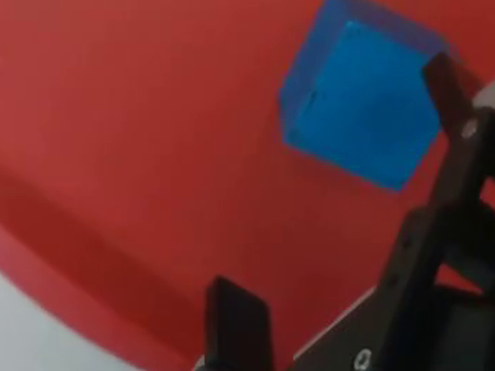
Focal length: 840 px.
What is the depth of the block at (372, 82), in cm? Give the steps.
Physical size ≈ 5.7 cm
Endpoints: (332, 163), (404, 19)
Apparent size = √((404 - 332)² + (163 - 19)²) = 161 px
Depth = focal length × physical size / apparent size = 840 × 5.7 / 161 = 29.7 cm
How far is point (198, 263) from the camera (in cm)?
39.3
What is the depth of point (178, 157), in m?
0.36
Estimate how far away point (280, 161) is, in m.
0.36
